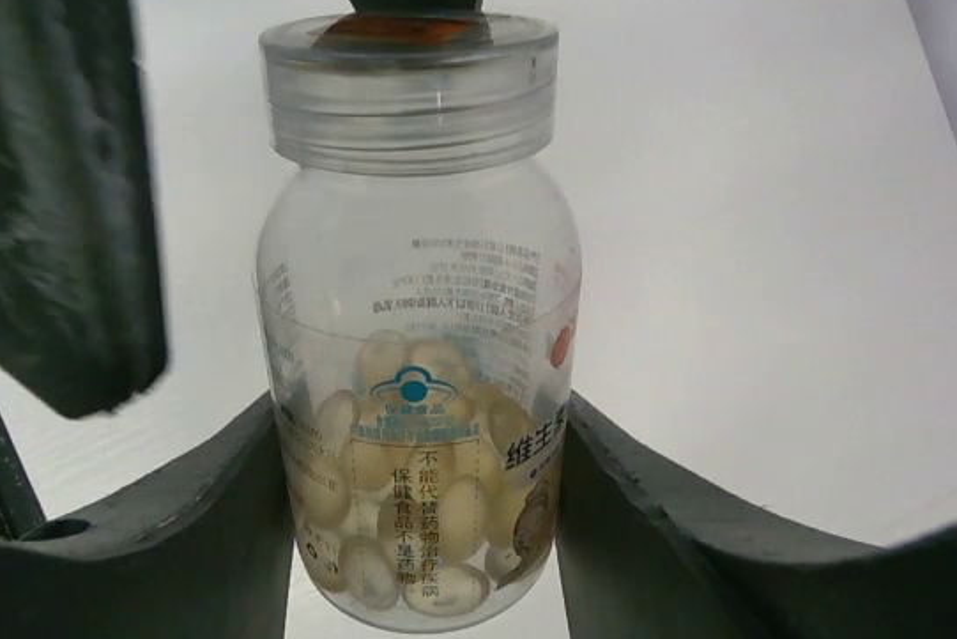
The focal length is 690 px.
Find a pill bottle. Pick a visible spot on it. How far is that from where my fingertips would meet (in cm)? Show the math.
Where the fingertips would meet: at (425, 397), depth ≈ 14.9 cm
Pill bottle: at (416, 278), depth ≈ 8.8 cm
Forward = object depth - fingertip depth = 8.8 - 14.9 = -6.1 cm
Right of the fingertips ≈ -0.1 cm
Down from the fingertips ≈ -2.2 cm
Total distance = √(forward² + right² + down²) = √((-6.1)² + (-0.1)² + (-2.2)²) = 6.5 cm
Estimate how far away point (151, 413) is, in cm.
40.2
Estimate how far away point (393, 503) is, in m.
0.105
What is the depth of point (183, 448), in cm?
40.6
